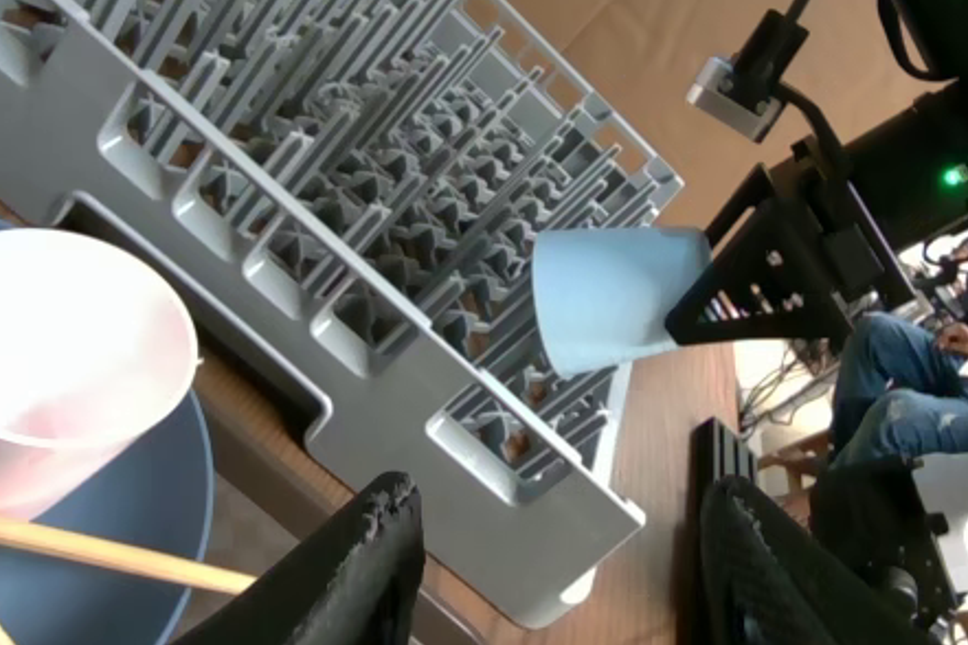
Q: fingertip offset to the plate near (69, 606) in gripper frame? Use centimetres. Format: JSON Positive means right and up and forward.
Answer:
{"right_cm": -16.2, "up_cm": -13.4, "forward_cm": 8.7}
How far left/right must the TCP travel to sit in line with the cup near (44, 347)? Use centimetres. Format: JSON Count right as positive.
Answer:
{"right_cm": -16.8}
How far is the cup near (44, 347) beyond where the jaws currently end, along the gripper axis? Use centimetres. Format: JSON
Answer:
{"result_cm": 12.3}
